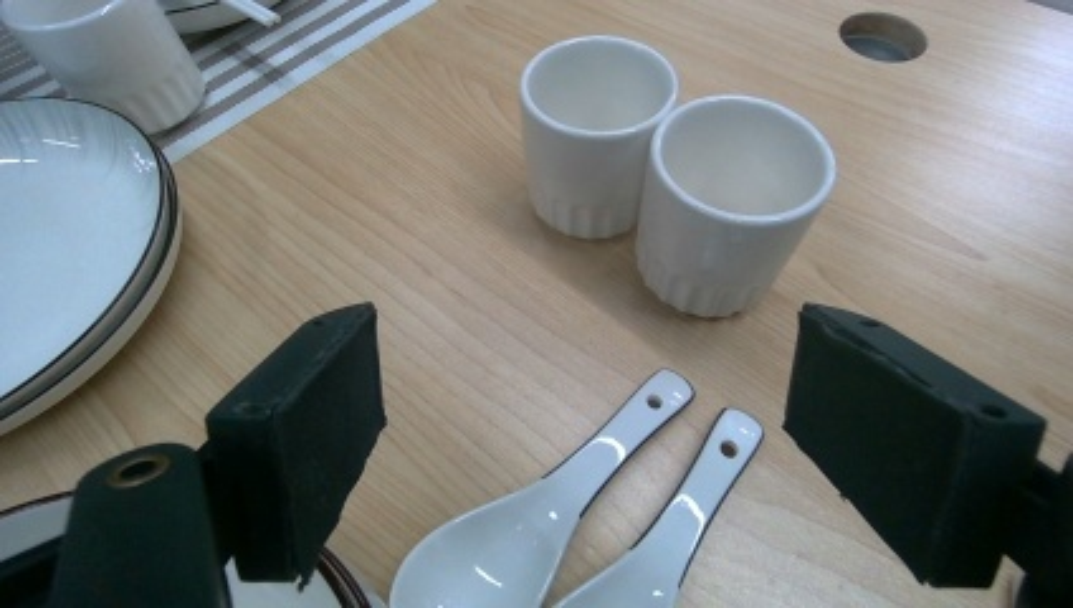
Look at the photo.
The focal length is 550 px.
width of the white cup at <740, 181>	5.9 cm
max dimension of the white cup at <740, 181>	8.5 cm
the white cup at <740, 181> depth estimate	22.6 cm
